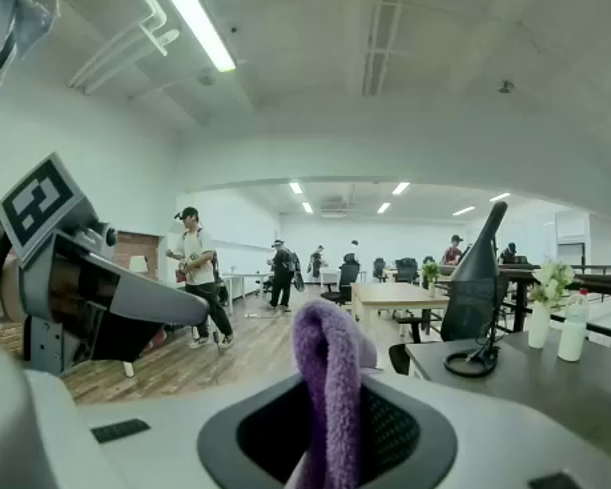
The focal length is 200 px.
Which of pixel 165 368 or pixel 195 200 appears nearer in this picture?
pixel 165 368

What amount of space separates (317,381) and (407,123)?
3.101 m

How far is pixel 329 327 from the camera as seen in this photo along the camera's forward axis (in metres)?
0.081

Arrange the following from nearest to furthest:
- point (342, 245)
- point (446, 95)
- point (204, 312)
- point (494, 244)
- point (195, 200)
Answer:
1. point (204, 312)
2. point (494, 244)
3. point (446, 95)
4. point (195, 200)
5. point (342, 245)

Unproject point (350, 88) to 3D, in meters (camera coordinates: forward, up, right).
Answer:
(2.312, 2.115, 0.546)

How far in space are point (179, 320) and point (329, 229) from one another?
5.316m

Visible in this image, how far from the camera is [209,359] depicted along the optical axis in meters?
1.896

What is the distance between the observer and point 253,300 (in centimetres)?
487.1

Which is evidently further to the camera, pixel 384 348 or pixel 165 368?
pixel 384 348

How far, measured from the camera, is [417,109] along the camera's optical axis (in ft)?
7.334

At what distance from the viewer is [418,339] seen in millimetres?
1248

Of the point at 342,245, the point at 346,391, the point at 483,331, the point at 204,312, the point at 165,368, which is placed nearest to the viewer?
the point at 346,391

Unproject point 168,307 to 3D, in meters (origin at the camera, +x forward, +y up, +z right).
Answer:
(0.133, -0.045, -0.104)

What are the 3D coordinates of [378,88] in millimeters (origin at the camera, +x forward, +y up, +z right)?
(2216, 2105, 903)

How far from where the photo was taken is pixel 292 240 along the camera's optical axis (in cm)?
557.6

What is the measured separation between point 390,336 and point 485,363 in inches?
91.69

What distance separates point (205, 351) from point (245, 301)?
8.755ft

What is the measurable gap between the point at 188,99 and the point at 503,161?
4.519 metres

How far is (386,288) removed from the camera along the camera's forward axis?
2062 millimetres

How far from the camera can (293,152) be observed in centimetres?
258.2

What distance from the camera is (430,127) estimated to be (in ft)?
7.261

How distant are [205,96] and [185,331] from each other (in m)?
3.368

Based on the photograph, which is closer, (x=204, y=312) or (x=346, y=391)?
(x=346, y=391)
